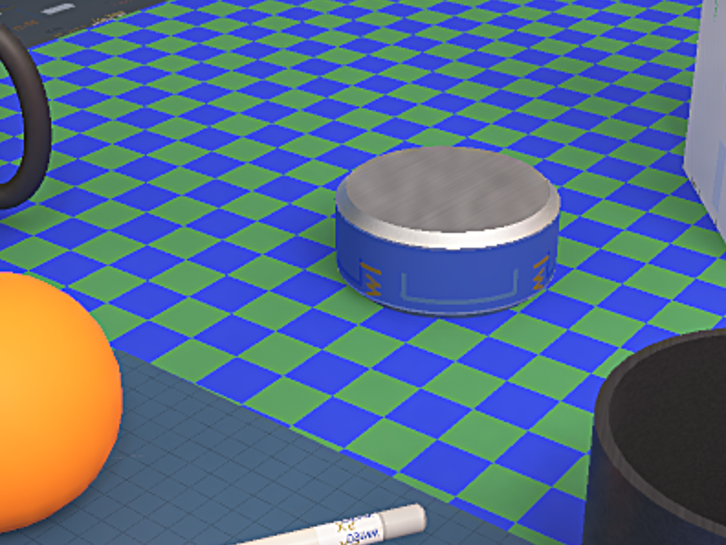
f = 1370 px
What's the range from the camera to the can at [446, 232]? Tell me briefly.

Around 48.4 cm.

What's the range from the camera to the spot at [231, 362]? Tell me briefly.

Around 47.5 cm.

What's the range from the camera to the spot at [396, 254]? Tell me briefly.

Around 48.8 cm.

